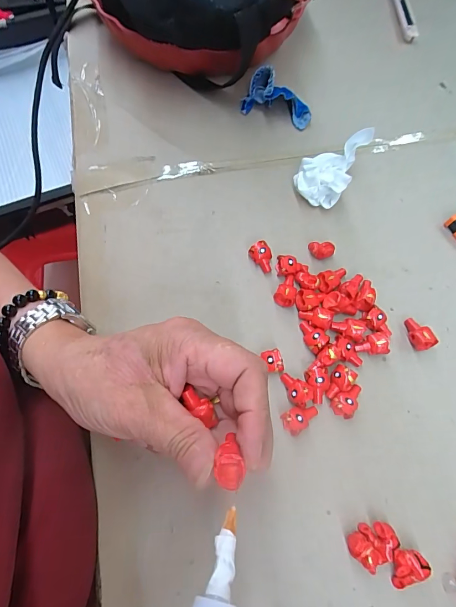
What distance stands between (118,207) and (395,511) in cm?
32.5

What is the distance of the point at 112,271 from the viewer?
0.980 feet

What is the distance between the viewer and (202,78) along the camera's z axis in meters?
0.38

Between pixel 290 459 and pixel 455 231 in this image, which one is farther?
pixel 455 231

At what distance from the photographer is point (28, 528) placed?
20.3 cm

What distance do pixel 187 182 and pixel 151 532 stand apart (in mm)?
281

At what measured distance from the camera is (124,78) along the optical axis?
383 millimetres

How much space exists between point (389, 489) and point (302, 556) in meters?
0.07

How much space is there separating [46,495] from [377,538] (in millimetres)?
208

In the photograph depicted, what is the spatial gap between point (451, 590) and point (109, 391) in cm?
24.3

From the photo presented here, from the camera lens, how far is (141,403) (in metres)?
0.17

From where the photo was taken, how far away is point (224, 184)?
33.1 centimetres

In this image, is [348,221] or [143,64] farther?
[143,64]

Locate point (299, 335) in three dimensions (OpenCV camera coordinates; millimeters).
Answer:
(56, 25, 277)

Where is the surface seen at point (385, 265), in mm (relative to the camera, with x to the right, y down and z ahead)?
(133, -33, 299)

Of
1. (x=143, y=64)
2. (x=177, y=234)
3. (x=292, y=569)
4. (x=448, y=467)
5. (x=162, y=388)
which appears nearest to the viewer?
(x=162, y=388)

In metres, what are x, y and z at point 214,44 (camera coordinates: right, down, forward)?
(-0.012, -0.243, 0.332)

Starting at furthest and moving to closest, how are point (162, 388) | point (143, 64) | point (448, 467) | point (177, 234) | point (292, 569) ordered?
1. point (143, 64)
2. point (177, 234)
3. point (448, 467)
4. point (292, 569)
5. point (162, 388)

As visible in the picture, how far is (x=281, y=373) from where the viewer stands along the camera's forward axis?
26.5 cm

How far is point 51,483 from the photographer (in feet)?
0.73

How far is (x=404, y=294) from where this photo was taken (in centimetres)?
29.2

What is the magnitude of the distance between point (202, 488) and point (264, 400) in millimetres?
114

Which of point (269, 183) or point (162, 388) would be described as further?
point (269, 183)
